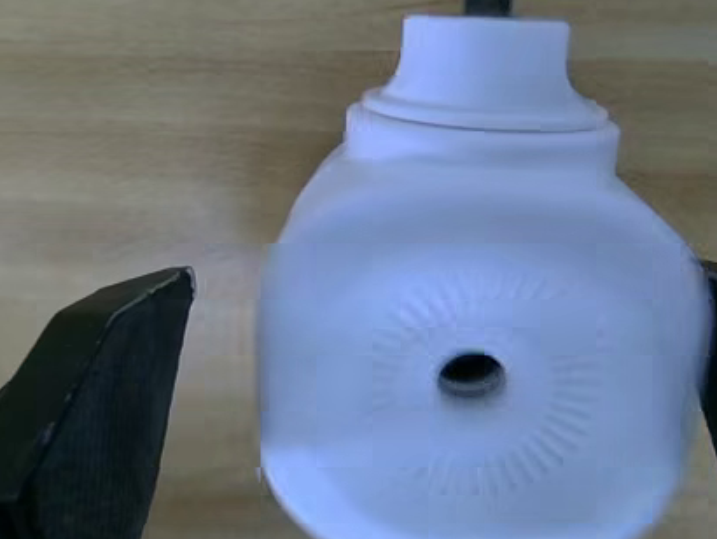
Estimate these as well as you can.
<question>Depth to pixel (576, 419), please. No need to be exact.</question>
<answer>Approximately 8 centimetres.</answer>
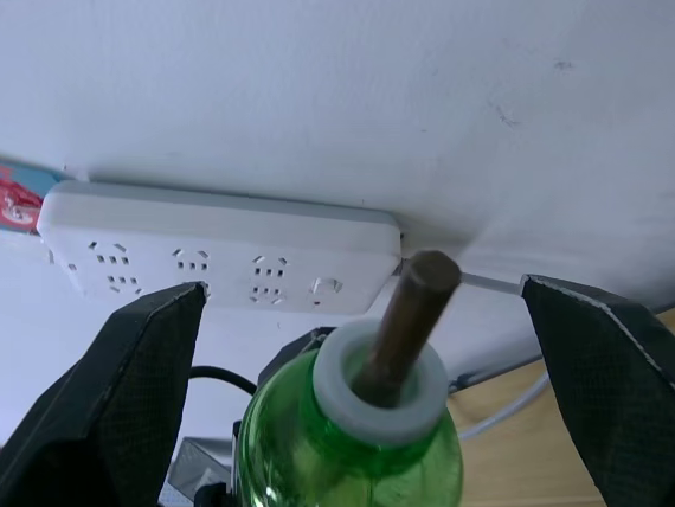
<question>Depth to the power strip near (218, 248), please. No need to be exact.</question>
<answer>Approximately 22 centimetres.</answer>
